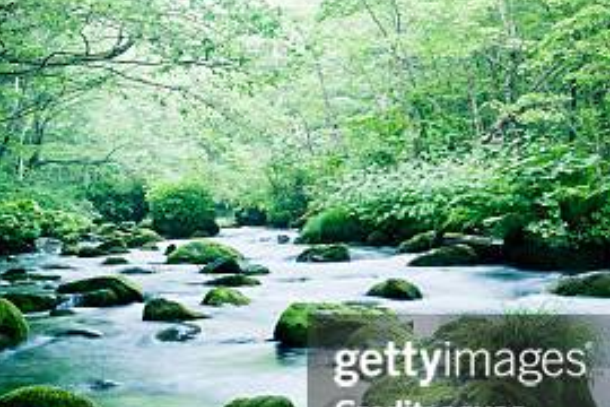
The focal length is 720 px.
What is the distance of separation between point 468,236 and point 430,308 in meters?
5.36

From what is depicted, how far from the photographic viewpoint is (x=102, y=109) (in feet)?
93.0

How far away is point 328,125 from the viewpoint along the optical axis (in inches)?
1068

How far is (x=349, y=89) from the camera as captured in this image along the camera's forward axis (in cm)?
2649

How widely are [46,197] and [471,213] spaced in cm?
1142

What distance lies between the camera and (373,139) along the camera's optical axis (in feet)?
75.9

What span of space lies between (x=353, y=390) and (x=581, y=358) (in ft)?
5.32

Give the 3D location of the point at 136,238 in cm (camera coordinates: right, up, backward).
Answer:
(-504, -105, -2086)

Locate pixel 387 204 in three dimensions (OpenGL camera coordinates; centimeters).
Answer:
(197, -5, -1856)

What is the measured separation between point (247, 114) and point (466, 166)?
8347 millimetres

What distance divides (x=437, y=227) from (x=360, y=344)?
10.4m

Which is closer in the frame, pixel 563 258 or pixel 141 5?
pixel 141 5

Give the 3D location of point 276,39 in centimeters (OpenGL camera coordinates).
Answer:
(-39, 207, -921)

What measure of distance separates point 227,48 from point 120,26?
52.1 inches

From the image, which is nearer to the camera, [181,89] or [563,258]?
[181,89]

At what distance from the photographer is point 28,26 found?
26.6 ft

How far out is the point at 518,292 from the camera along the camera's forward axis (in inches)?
427

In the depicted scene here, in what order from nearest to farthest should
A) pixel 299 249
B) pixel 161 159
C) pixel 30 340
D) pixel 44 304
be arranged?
1. pixel 30 340
2. pixel 44 304
3. pixel 299 249
4. pixel 161 159

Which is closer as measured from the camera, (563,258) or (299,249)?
(563,258)

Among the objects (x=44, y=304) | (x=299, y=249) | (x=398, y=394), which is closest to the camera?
(x=398, y=394)

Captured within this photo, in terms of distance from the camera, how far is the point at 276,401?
4.85 meters

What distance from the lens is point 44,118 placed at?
19.0 metres

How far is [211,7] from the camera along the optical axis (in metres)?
8.81
